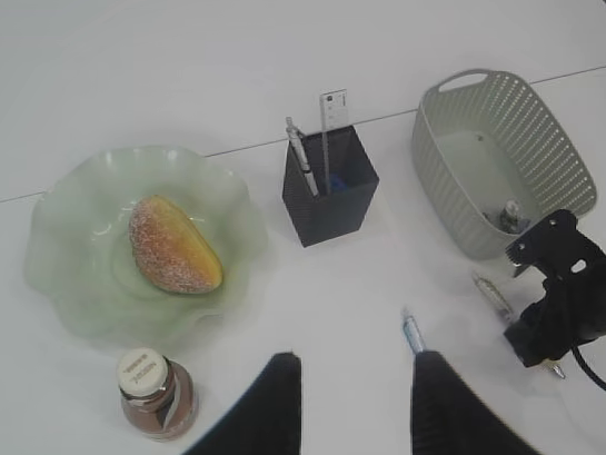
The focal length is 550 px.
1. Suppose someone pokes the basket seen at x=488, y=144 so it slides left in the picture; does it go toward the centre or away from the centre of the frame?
toward the centre
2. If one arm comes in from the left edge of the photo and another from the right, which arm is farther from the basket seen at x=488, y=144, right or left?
left
